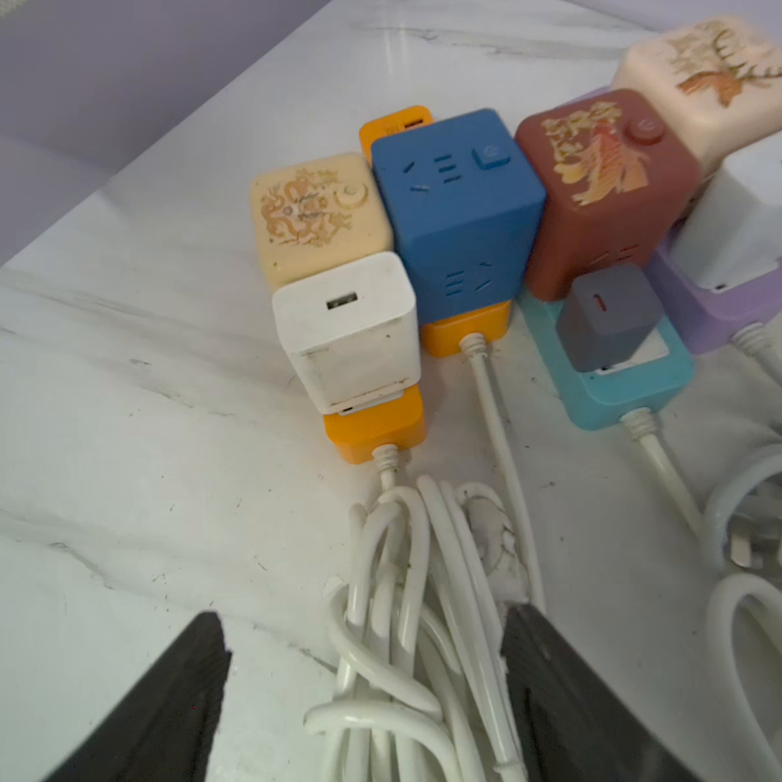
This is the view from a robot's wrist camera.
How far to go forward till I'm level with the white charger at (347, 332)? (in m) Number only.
0.088
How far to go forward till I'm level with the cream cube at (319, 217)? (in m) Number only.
0.129
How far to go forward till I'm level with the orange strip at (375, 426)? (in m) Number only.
0.115
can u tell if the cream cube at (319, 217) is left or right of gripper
left
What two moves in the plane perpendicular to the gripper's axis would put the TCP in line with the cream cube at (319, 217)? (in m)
left by 0.020 / up by 0.064
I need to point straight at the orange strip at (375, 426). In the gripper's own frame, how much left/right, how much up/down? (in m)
right by 0.004 / down by 0.021
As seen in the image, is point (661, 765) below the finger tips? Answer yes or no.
yes
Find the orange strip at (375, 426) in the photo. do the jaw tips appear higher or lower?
lower
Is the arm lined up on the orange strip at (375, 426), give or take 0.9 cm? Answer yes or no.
no
